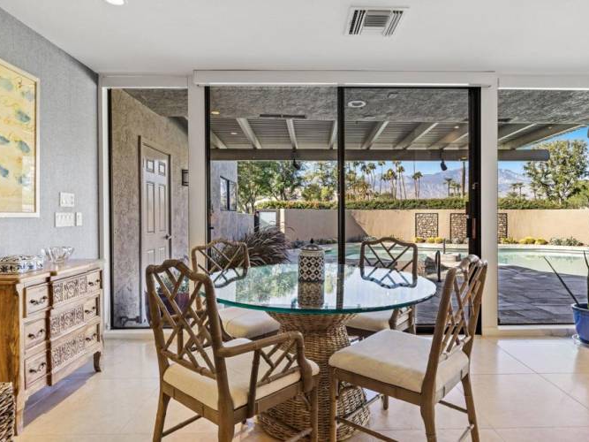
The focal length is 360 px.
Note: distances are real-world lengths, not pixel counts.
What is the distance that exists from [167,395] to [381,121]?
3162mm

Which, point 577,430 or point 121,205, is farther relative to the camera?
point 121,205

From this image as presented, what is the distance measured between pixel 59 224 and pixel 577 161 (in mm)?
5145

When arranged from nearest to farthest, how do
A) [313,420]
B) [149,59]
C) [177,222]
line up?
1. [313,420]
2. [149,59]
3. [177,222]

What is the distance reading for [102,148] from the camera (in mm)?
3548

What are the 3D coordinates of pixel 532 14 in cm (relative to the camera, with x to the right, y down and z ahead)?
(161, -140, 241)

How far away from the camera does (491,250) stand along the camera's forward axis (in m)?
3.49

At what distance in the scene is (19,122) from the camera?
2.49m

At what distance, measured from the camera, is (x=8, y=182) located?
239cm

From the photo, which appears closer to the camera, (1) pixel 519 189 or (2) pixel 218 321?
(2) pixel 218 321

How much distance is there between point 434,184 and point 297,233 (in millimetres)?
1486

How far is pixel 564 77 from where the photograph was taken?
3.46 m

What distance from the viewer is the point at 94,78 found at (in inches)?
137

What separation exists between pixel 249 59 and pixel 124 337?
9.36 feet

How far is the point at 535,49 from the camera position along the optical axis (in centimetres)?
293

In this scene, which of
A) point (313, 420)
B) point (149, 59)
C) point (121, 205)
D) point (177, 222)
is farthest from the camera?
point (177, 222)

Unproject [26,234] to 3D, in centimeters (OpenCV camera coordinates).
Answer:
(-185, 9, 257)

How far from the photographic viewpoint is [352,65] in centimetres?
328

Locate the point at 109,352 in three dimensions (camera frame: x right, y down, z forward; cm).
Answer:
(-161, 114, 322)

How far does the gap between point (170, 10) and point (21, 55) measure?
1098mm

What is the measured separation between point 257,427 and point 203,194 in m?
2.16

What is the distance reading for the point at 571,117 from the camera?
155 inches

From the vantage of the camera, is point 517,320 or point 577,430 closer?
point 577,430
